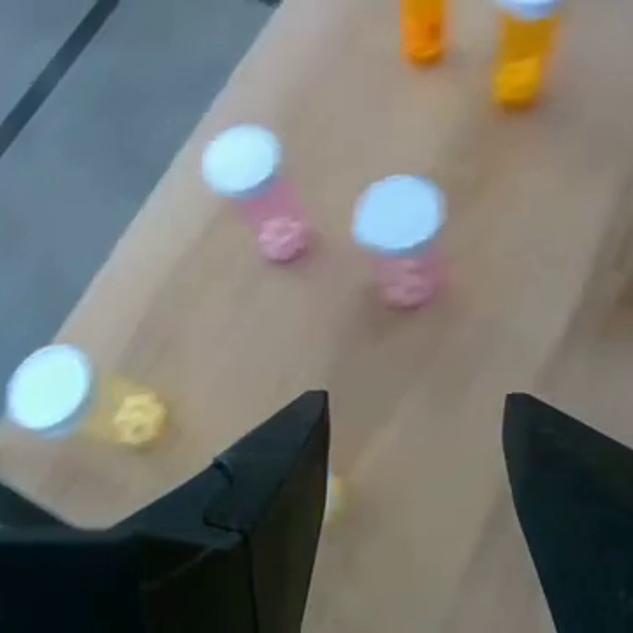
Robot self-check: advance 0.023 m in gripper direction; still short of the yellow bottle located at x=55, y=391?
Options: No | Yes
Yes

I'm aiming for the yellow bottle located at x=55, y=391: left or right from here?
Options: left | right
left

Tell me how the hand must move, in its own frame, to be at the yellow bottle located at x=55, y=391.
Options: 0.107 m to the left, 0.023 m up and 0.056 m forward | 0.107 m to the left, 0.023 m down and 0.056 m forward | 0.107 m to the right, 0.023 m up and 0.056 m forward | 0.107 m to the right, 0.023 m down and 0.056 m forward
0.107 m to the left, 0.023 m down and 0.056 m forward

